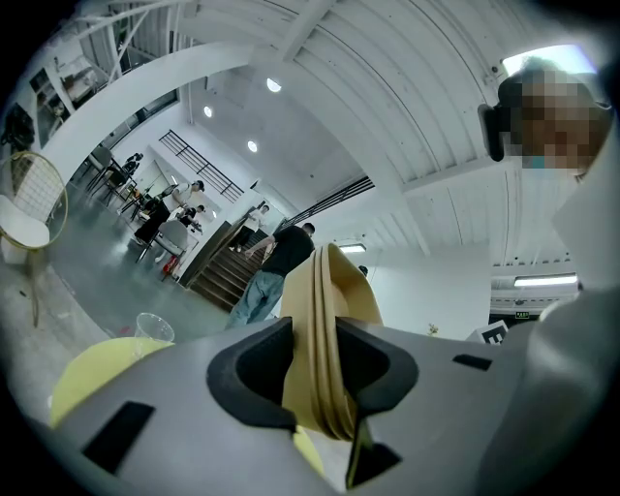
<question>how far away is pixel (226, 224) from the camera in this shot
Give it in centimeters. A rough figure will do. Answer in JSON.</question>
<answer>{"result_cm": 226}</answer>
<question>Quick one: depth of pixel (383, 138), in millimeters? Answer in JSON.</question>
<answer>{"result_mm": 1271}</answer>
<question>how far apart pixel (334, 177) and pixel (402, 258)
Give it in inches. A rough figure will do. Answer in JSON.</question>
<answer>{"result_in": 172}</answer>
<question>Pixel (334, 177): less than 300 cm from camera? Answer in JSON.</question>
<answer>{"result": false}</answer>
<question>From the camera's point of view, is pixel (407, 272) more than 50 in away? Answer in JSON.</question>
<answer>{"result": true}</answer>
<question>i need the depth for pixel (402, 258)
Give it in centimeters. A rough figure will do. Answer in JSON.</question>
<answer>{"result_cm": 241}</answer>
